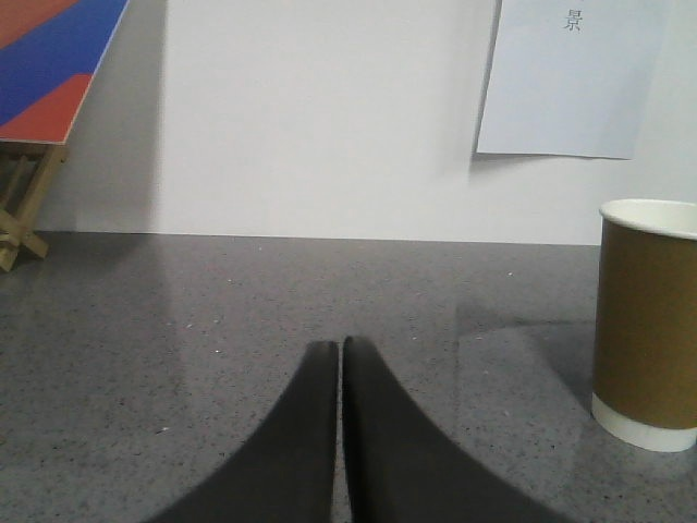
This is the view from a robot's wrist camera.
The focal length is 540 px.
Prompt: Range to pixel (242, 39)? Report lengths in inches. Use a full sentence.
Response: Looking through the camera, pixel (242, 39) is about 24.9 in away.

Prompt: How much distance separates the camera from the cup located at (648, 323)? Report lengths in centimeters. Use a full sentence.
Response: The estimated depth of the cup located at (648, 323) from the camera is 29.6 cm.

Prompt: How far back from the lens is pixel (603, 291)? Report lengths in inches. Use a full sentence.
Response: From where the picture was taken, pixel (603, 291) is about 12.9 in away.

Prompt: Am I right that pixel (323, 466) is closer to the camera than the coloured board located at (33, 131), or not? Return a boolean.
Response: true

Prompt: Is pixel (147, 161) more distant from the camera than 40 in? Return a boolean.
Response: false

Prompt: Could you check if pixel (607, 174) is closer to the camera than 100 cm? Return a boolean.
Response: true

